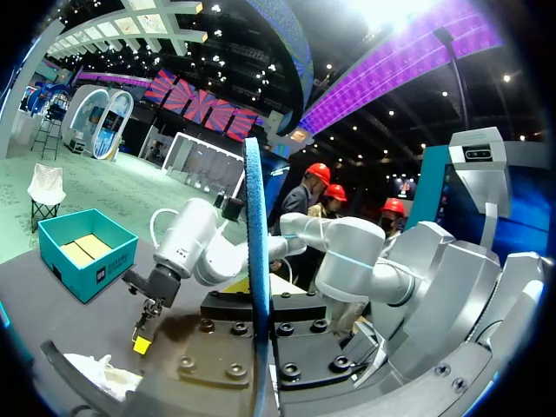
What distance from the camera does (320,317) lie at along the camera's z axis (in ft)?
0.253

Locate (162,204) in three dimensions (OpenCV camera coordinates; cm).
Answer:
(-261.2, -8.0, 387.3)

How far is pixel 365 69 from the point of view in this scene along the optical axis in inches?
125.19

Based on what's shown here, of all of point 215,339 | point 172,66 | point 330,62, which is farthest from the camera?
point 172,66

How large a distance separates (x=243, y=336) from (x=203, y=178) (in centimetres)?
743.7

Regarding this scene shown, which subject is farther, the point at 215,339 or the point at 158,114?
the point at 158,114

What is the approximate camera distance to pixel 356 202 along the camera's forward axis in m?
6.863

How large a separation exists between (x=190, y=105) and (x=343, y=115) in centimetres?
604.1

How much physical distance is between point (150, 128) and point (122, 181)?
3.964 metres

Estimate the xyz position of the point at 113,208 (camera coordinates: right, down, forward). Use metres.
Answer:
(-2.801, 0.018, 2.358)

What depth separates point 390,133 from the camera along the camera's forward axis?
5351 mm

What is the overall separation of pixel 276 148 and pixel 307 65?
3.690 m

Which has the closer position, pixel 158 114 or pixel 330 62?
pixel 330 62

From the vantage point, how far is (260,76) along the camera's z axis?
5.167 metres

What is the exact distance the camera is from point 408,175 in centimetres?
617.4

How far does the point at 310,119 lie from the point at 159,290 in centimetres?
720.4

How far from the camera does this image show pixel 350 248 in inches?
13.22

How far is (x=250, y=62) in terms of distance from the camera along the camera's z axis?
15.155 ft

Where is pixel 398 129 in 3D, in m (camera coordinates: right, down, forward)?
(4.482, -2.764, 4.951)

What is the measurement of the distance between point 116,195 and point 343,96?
6.486 m

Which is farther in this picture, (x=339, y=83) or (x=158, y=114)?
(x=158, y=114)

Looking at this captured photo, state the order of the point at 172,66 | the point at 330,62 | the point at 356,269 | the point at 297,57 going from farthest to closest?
the point at 172,66
the point at 330,62
the point at 297,57
the point at 356,269

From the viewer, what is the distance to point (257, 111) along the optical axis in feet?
23.171
